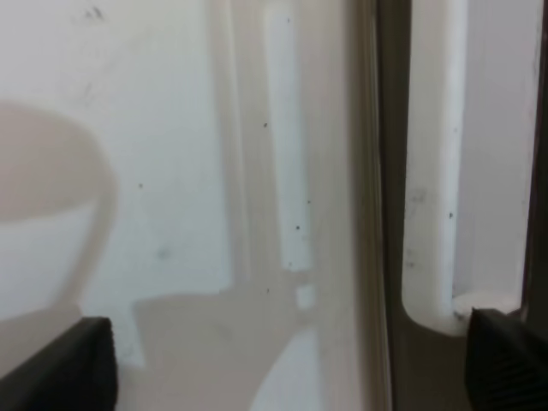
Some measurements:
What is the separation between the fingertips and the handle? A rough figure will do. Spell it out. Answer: Fifty millimetres.
